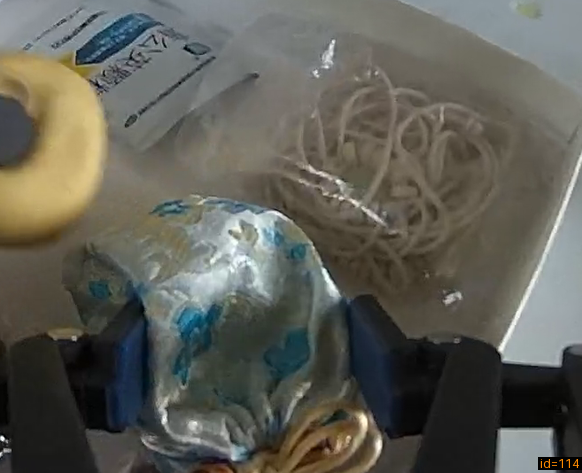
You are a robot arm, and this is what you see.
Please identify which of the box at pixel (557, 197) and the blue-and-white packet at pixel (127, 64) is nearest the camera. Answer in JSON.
{"estimate": "box"}
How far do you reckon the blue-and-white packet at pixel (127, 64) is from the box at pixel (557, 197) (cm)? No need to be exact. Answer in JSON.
{"estimate_cm": 17}
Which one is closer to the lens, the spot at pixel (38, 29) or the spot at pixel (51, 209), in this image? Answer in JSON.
{"estimate": "spot at pixel (51, 209)"}
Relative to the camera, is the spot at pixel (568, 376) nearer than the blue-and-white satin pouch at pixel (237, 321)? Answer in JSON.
{"estimate": true}
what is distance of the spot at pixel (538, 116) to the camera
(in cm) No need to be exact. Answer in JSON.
{"estimate_cm": 21}
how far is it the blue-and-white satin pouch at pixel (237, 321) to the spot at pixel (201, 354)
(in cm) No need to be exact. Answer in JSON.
{"estimate_cm": 1}
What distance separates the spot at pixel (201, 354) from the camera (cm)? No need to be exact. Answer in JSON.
{"estimate_cm": 12}
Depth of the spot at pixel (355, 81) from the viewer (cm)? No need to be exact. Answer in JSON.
{"estimate_cm": 22}
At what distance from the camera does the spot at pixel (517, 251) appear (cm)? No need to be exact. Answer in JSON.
{"estimate_cm": 19}
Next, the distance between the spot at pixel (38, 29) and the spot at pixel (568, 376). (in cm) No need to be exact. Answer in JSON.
{"estimate_cm": 27}
